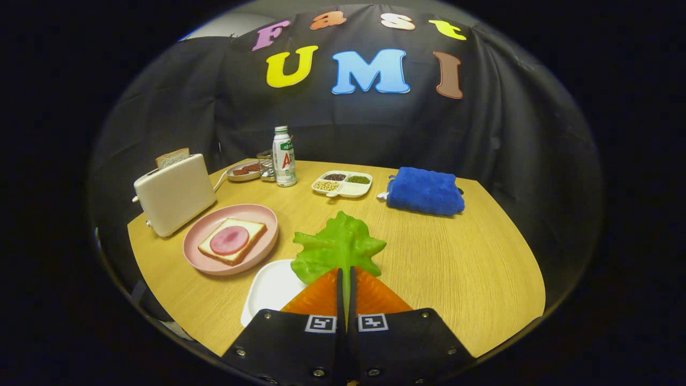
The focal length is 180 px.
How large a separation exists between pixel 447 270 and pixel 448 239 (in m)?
0.089

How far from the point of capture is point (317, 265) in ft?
0.531

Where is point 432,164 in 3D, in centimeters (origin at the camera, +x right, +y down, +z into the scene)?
(39.6, -18.9, 74.4)

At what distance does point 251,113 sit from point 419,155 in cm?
96.9

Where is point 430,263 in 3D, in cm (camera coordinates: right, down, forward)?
(13.2, 11.7, 24.3)

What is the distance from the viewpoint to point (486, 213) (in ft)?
1.210

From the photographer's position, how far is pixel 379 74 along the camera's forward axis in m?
0.596

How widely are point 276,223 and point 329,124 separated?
2.170ft

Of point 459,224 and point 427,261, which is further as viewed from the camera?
point 459,224

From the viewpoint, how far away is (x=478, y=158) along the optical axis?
652 millimetres

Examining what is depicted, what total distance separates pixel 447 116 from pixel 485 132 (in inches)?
8.48

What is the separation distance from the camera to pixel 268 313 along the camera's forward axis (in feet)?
0.210

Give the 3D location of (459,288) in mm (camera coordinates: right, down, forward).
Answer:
(162, 148, 187)

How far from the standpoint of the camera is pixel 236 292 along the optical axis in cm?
18.0

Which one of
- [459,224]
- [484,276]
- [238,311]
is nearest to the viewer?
[238,311]

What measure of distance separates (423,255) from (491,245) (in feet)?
0.542

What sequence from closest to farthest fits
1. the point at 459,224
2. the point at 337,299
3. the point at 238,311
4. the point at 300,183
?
1. the point at 337,299
2. the point at 238,311
3. the point at 459,224
4. the point at 300,183

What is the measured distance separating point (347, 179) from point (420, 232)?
0.311m

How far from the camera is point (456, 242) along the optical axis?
28.2 centimetres

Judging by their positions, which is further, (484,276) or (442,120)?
(442,120)

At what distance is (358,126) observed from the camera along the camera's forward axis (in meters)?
0.745

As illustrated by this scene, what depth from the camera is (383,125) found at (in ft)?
2.347

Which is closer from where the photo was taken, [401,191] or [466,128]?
[401,191]
